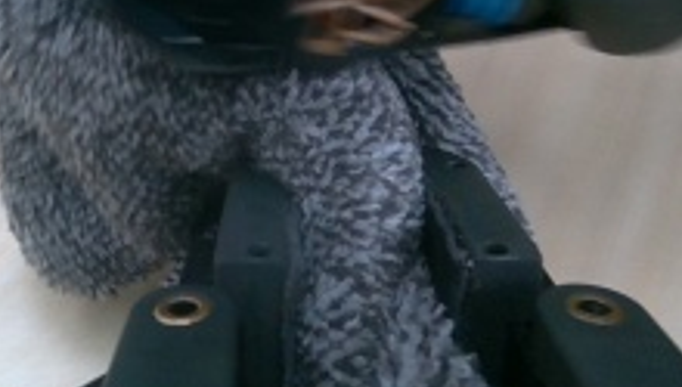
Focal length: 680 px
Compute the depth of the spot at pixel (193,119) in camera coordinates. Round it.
It's about 0.09 m away.
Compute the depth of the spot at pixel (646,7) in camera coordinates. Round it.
It's about 0.09 m away.
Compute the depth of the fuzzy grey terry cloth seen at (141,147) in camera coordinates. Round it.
It's about 0.09 m away.
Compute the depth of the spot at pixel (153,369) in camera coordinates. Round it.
It's about 0.06 m away.
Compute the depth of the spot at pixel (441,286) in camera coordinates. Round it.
It's about 0.08 m away.
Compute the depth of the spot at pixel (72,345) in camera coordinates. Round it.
It's about 0.14 m away.
